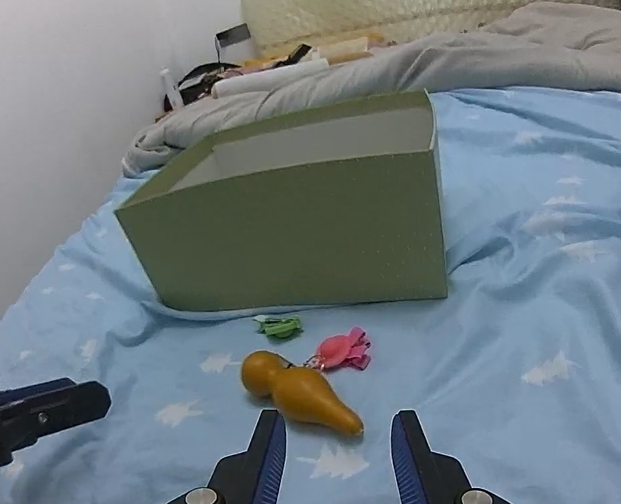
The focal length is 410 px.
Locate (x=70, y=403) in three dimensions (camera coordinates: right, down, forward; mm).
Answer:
(-110, 64, 153)

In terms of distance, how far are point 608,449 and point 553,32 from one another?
1.185m

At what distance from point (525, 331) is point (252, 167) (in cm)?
32.7

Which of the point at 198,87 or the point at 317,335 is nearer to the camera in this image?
the point at 317,335

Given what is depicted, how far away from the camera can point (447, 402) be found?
0.637ft

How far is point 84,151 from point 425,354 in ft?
4.845

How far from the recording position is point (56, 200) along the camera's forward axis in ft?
3.851

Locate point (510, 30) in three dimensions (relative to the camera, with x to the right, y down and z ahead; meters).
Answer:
(0.617, -0.746, 1.065)

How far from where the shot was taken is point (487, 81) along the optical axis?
2.259 feet

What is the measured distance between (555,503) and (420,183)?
0.182 meters

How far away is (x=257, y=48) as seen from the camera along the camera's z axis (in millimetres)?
1814

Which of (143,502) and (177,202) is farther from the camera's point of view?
(177,202)

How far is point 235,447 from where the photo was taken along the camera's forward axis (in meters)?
0.205

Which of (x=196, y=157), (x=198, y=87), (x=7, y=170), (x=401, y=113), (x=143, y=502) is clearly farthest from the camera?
(x=198, y=87)

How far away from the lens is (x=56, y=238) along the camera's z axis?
3.816ft

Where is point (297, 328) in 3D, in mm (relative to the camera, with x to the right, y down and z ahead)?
(-9, 52, 276)

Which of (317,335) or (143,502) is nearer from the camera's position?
(143,502)

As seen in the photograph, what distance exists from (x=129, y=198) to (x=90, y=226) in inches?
18.87

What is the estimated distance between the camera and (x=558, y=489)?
131 millimetres

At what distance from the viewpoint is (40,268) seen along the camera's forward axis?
1.081 metres

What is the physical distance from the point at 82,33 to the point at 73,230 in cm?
80.7

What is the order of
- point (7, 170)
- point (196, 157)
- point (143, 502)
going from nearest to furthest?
1. point (143, 502)
2. point (196, 157)
3. point (7, 170)

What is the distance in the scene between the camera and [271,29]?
5.669 feet
